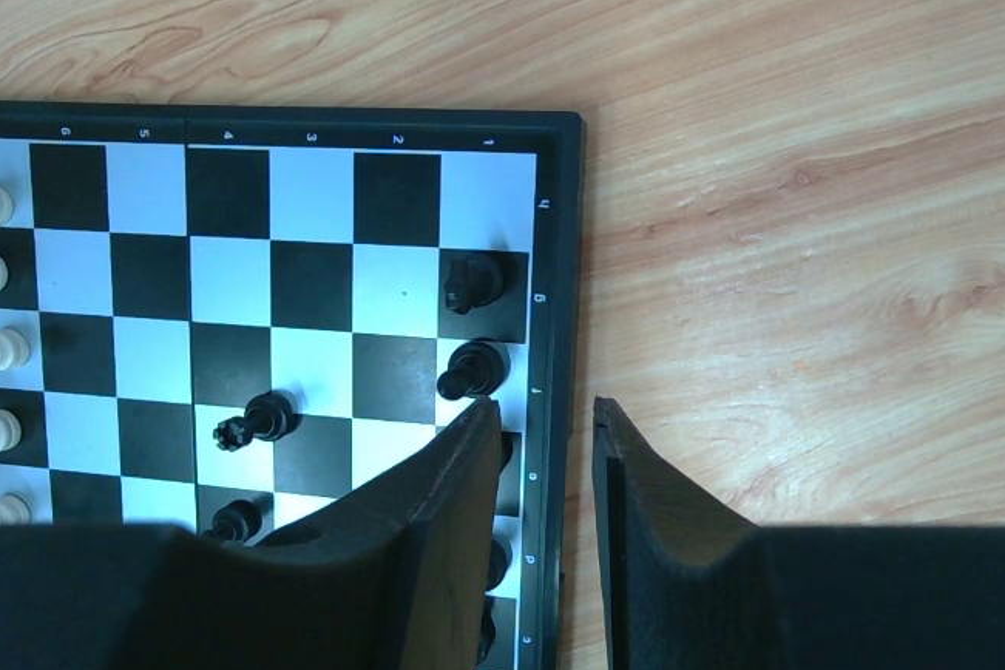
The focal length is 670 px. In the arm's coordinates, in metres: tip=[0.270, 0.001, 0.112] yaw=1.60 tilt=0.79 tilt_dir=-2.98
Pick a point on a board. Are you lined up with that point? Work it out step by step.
Board: pixel (229, 241)
Going straight down, the gripper lands at: (589, 357)
Error right in the image ≈ -0.130 m
Error up in the image ≈ 0.042 m
Image right, in the arm's axes = (cos(yaw), sin(yaw)) = (cos(1.60), sin(1.60)) = (-0.029, 1.000)
Image up, in the arm's axes = (-sin(yaw), cos(yaw)) = (-1.000, -0.029)
Move = error right · image right + error up · image up = -0.130 · (-0.029, 1.000) + 0.042 · (-1.000, -0.029) = (-0.038, -0.131) m
New position = tip + move = (0.270, 0.001) + (-0.038, -0.131) = (0.232, -0.130) m
Length of the move = √((-0.038)² + (-0.131)²) = 0.136 m
Lined up (within 0.02 m)? 0.136 ≥ 0.02, so no
